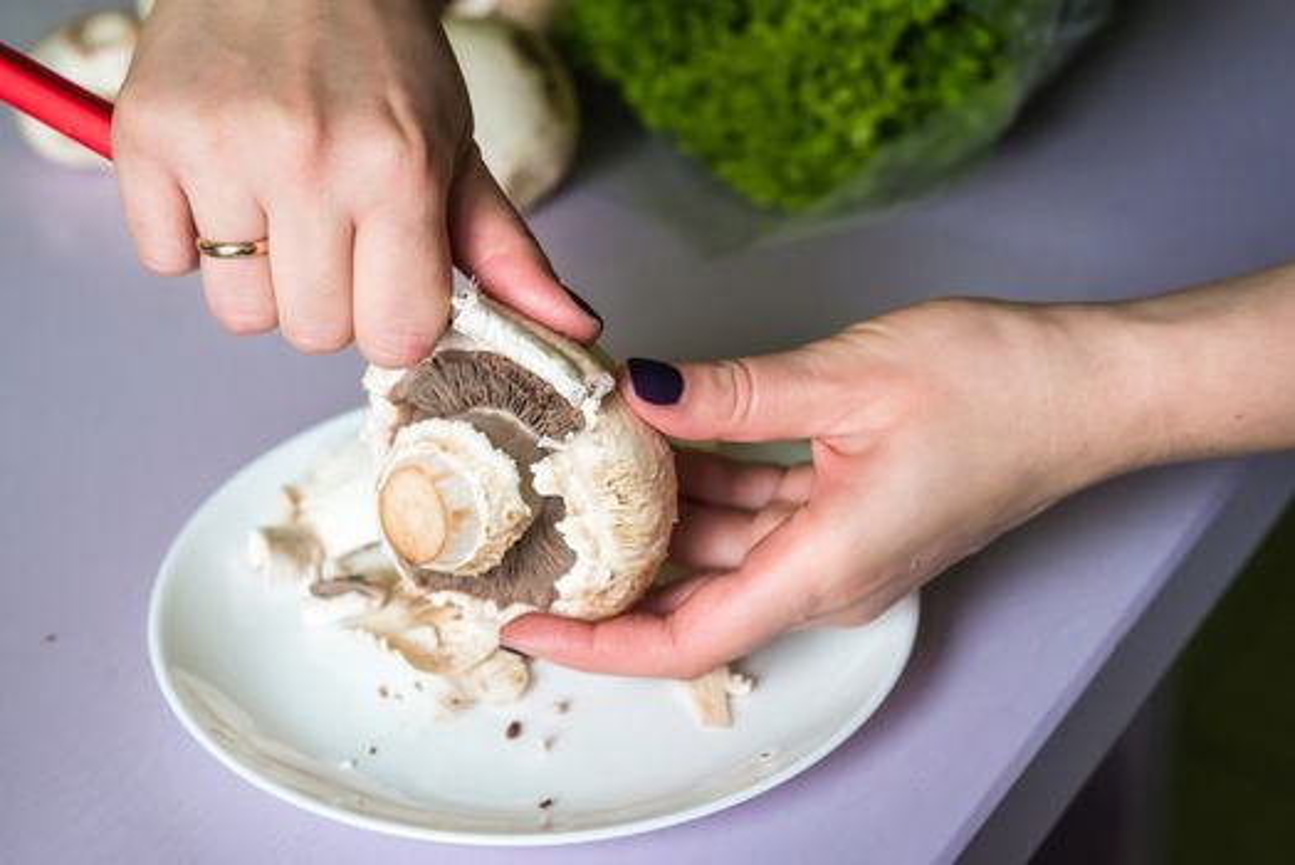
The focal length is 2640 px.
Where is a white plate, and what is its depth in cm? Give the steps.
Position in the image: (468, 755)
Edges: (156, 658), (824, 755)
Span in the image = √((824 - 156)² + (755 - 658)²) = 675 px
Physical span ≈ 18.5 cm
Distance = focal length × physical span / span in the image = 2640 × 18.5 / 675 = 72.4 cm
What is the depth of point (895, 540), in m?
0.713
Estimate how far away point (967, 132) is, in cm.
92.9
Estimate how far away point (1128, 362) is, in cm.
74.6
